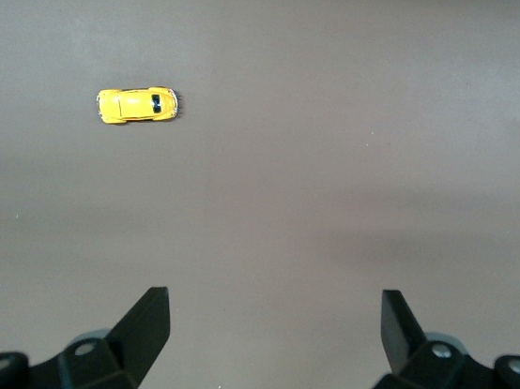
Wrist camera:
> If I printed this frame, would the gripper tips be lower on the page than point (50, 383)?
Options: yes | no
no
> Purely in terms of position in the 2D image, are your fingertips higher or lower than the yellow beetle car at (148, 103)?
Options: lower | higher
lower
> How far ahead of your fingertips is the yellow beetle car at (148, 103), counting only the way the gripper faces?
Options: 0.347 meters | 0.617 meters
0.347 meters
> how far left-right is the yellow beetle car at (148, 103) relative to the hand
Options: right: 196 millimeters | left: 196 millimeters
left: 196 millimeters
